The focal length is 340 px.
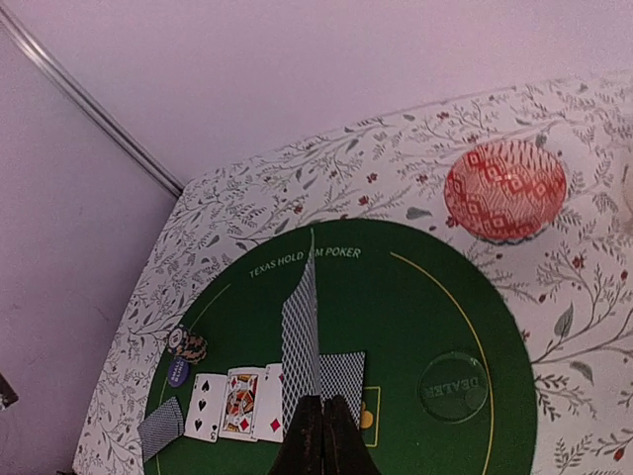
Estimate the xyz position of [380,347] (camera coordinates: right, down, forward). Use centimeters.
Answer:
(5.9, 10.6, 30.3)

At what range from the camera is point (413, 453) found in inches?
8.99

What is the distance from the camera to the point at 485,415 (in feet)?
0.716

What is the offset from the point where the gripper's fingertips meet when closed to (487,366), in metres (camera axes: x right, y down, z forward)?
(0.138, 0.056, 0.147)

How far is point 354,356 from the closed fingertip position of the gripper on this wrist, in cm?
22.6

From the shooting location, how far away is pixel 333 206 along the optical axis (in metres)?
0.454

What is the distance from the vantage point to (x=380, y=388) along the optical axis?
27.8 cm

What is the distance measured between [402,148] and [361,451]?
1.433 ft

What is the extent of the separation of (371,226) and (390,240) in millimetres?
36

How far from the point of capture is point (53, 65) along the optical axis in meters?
0.510

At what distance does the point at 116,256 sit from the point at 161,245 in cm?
12.0

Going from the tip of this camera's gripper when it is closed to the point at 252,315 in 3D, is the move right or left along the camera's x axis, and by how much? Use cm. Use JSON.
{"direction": "left", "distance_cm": 8.3}

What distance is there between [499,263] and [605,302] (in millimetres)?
110

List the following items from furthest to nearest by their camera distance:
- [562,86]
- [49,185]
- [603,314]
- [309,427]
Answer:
1. [49,185]
2. [562,86]
3. [603,314]
4. [309,427]

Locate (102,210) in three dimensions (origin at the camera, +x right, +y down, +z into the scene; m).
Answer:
(-0.478, -0.056, 0.641)

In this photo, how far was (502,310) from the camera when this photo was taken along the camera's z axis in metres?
0.260

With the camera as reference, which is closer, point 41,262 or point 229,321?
point 229,321

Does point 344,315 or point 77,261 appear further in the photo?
point 77,261

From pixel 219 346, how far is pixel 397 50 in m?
0.470

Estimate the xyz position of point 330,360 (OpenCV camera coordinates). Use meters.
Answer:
(0.013, 0.124, 0.318)

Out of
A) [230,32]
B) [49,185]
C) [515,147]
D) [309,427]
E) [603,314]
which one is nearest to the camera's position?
[309,427]

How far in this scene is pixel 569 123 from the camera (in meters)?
0.322

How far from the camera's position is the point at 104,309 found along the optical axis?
61.9 centimetres

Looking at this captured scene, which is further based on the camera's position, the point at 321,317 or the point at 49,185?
the point at 49,185

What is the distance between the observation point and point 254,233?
51.2 centimetres

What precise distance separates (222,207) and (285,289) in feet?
0.906

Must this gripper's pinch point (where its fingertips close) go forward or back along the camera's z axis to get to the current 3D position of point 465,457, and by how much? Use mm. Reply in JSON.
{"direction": "forward", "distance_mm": 113}
